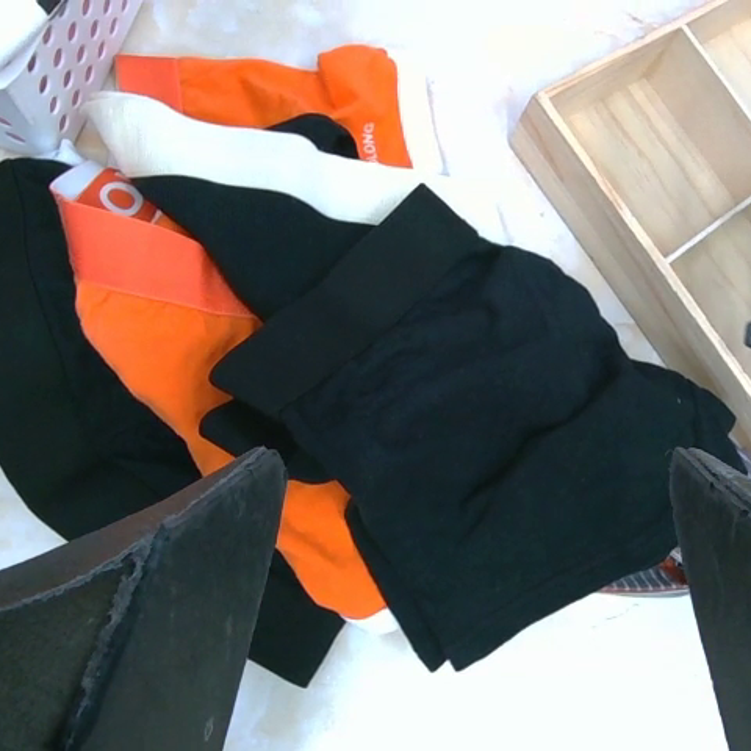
jaw tip to the black cloth located at (432, 360) distance: 137 millimetres
